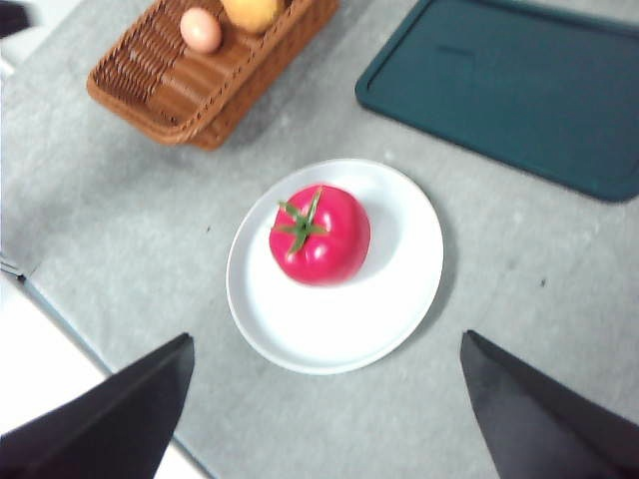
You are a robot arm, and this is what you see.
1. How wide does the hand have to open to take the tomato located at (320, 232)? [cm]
About 7.4 cm.
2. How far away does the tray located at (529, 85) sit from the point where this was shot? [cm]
39.7 cm, roughly.
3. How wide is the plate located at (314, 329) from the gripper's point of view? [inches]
About 7.3 in, judging by the image.
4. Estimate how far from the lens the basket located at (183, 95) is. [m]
Around 0.525 m.
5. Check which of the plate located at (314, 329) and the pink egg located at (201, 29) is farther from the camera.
The farther one is the pink egg.
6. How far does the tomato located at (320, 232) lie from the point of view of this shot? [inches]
13.0 in from the camera.
